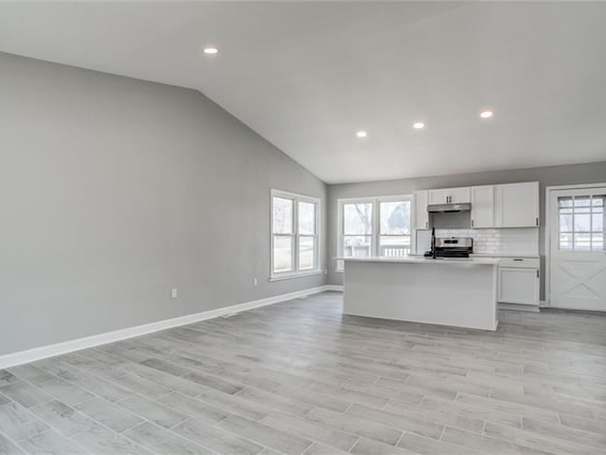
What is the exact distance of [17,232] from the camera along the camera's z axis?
359 centimetres

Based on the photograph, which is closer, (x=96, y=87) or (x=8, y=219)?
(x=8, y=219)

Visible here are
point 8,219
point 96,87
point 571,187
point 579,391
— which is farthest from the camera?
point 571,187

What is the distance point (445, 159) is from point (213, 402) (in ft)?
18.3

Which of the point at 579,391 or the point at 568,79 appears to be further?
the point at 568,79

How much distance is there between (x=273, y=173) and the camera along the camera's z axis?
6.90 metres

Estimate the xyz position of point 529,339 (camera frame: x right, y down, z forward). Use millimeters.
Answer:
(2672, 1314, 4348)

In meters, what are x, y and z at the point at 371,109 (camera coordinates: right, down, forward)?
(0.96, -1.64, 5.16)

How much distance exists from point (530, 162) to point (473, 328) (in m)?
3.34

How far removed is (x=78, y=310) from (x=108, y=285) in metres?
0.40

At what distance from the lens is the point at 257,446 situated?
2.12 metres

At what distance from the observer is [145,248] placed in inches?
186

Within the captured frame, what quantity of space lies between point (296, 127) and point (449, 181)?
3.30m

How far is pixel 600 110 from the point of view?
4.58m

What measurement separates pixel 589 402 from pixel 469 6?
3.24 metres

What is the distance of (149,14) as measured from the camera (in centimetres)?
314

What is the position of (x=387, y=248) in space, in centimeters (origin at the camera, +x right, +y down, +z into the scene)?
(184, 45, 805)

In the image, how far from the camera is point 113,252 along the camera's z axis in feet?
14.3

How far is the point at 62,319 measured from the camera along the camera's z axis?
155 inches

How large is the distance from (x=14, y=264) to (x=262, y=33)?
3223mm

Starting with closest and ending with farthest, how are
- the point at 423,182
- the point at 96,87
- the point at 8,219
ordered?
the point at 8,219, the point at 96,87, the point at 423,182

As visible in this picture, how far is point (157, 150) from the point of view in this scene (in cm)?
486

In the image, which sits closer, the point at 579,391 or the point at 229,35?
the point at 579,391
